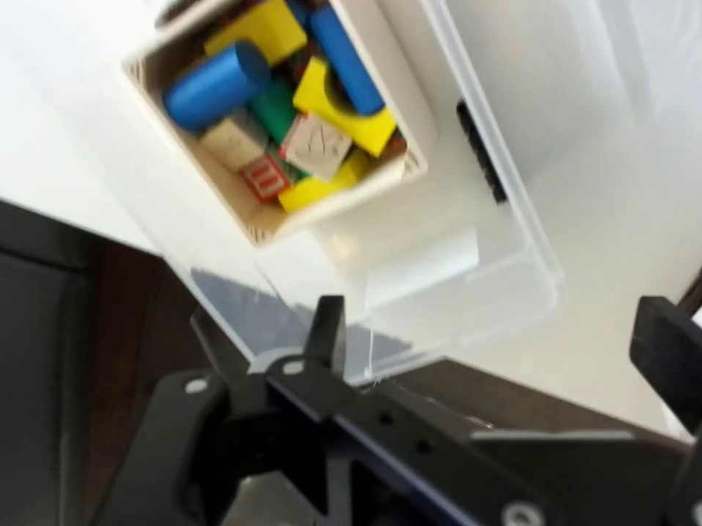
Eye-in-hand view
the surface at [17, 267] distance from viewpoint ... 92 centimetres
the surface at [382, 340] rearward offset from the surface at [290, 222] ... 11 centimetres
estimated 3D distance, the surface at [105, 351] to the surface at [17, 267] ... 52 centimetres
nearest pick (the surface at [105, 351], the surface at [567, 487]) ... the surface at [567, 487]
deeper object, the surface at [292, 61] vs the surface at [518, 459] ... the surface at [292, 61]
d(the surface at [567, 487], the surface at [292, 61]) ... 30 centimetres
